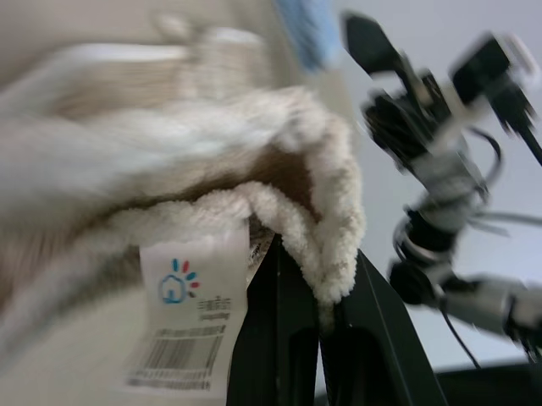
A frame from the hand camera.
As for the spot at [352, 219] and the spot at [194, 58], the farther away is the spot at [194, 58].
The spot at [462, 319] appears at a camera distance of 391 millimetres.
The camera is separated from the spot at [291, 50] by 429 millimetres.
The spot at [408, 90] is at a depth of 253 millimetres.
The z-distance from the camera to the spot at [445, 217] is 353 millimetres.
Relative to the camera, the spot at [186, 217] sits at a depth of 81 millimetres.
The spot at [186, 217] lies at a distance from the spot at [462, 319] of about 417 millimetres.
